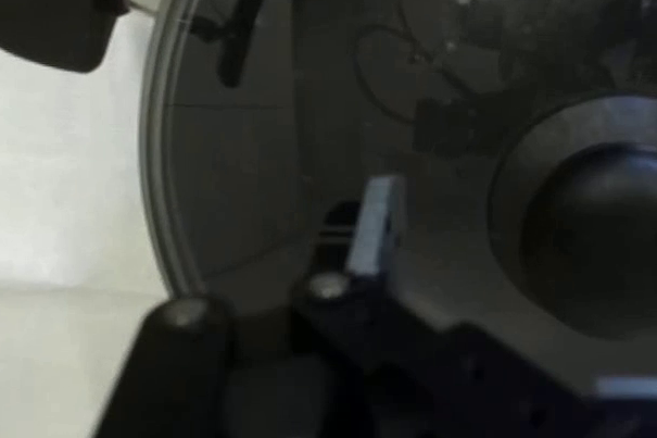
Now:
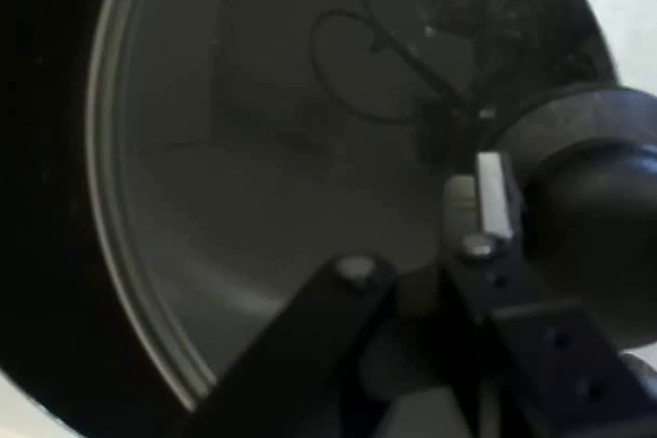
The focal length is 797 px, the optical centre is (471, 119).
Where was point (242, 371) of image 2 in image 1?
on the gripper
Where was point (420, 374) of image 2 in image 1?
on the gripper
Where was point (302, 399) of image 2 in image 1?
on the gripper
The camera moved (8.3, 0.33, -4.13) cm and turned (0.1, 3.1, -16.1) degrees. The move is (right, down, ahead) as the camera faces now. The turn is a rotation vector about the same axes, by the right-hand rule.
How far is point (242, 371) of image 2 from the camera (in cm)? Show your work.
In image 1: it moves with the camera, so can't triangulate
Depth by eye ≈ 9.6 cm
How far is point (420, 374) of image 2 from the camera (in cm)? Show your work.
In image 1: it moves with the camera, so can't triangulate
Depth by eye ≈ 11.6 cm
